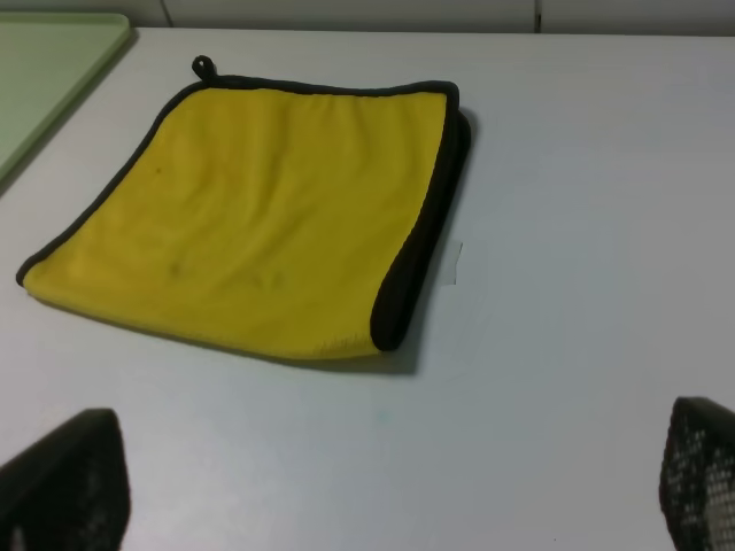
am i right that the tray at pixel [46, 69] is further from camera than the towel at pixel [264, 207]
yes
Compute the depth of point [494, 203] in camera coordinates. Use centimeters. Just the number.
50.5
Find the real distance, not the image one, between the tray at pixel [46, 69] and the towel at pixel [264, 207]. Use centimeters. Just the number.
36.3
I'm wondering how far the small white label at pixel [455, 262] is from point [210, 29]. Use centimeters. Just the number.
42.6
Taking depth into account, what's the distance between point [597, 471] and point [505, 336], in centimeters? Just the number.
9.6
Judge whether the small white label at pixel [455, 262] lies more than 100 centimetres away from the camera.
no
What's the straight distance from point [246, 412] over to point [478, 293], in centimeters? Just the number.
16.4
